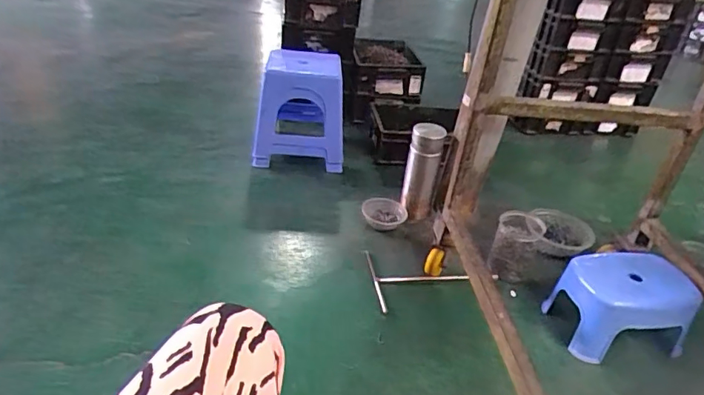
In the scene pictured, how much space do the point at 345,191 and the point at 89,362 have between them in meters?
0.772

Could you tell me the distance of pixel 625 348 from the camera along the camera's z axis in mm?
1006

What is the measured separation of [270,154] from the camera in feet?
4.827

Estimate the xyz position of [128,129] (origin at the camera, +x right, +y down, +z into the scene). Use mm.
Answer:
(-707, -216, 1586)

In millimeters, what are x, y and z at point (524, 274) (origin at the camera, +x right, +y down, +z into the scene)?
(390, 175, 1141)

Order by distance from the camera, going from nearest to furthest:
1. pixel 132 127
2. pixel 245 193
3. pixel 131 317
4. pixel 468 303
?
1. pixel 131 317
2. pixel 468 303
3. pixel 245 193
4. pixel 132 127

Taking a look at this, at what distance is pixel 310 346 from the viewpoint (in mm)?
946

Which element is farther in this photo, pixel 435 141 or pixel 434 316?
pixel 435 141

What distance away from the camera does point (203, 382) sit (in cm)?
45.4

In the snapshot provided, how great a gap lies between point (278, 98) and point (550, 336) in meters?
0.901

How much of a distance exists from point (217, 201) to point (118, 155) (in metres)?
0.377

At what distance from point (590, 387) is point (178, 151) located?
4.052 ft

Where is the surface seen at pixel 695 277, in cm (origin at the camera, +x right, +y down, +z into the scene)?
(71.0, 16.6, 104.4)

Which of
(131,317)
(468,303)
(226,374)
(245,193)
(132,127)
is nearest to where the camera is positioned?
(226,374)

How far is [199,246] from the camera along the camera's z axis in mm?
1161

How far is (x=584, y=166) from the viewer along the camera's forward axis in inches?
71.03

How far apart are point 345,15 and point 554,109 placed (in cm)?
85.7

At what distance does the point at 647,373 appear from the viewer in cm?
96.4

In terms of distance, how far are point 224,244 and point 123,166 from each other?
1.578 feet

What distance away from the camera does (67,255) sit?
1084 mm

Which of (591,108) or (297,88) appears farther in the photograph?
(297,88)

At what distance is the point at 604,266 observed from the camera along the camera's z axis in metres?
1.024

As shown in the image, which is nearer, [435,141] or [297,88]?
[435,141]
